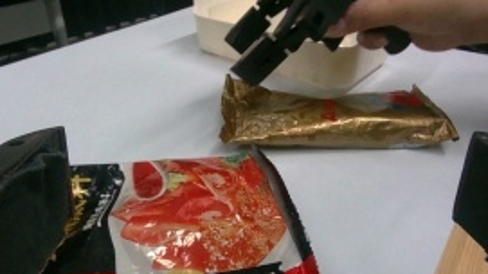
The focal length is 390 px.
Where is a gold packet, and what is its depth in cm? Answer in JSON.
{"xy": [332, 118], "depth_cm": 31.4}
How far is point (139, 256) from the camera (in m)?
0.19
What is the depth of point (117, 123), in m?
0.36
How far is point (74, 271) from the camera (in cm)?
18.4
